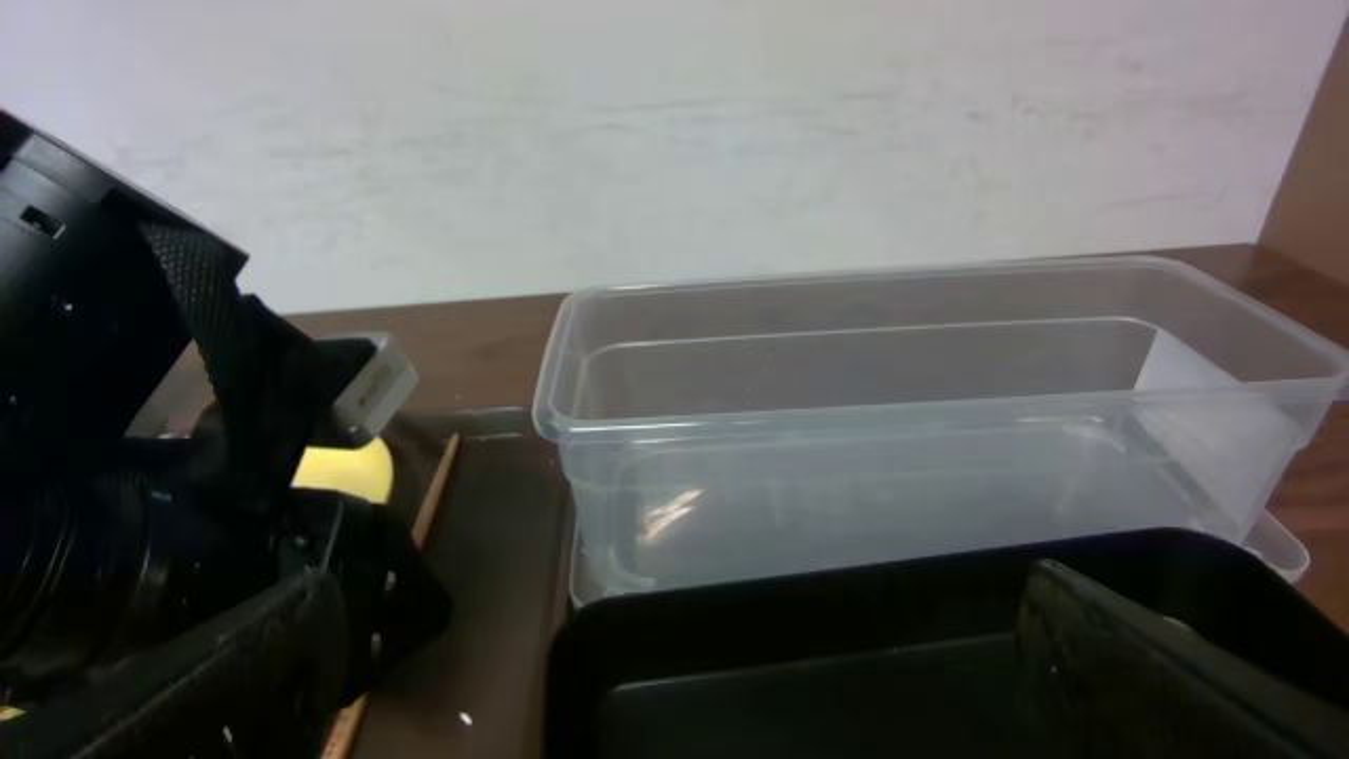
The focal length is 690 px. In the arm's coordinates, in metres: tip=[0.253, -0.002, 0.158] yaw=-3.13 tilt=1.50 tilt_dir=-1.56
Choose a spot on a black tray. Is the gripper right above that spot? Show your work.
Black tray: at (850, 663)
Going straight down, the gripper lands: below the image
Error right in the image ≈ 0.057 m
Error up in the image ≈ 0.115 m
Image right, in the arm's axes = (cos(yaw), sin(yaw)) = (cos(-3.13), sin(-3.13)) = (-1.000, -0.012)
Image up, in the arm's axes = (-sin(yaw), cos(yaw)) = (0.012, -1.000)
Move = error right * image right + error up * image up = 0.057 * (-1.000, -0.012) + 0.115 * (0.012, -1.000) = (-0.056, -0.116) m
Target = tip + move = (0.253, -0.002) + (-0.056, -0.116) = (0.197, -0.118) m
Distance to move = sqrt((-0.056)^2 + (-0.116)^2) = 0.129 m
Lined up (within 0.02 m)? 0.129 >= 0.02, so no
